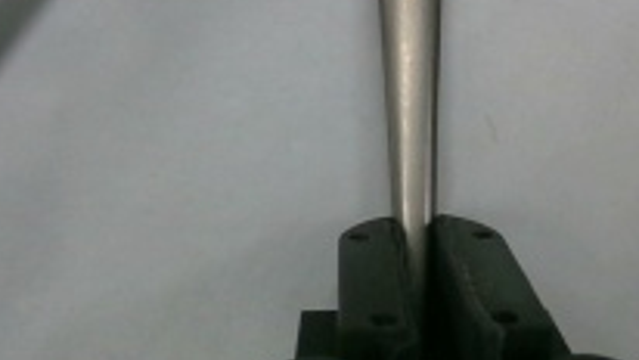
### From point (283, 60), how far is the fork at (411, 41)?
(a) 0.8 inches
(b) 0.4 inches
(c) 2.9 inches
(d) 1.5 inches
(a) 0.8 inches

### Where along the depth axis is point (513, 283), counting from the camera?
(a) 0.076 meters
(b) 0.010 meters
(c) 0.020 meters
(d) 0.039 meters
(a) 0.076 meters

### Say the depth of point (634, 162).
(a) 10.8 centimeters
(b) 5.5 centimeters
(a) 10.8 centimeters

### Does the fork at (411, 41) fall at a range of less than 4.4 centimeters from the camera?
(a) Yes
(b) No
(b) No

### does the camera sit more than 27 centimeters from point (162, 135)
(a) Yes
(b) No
(b) No

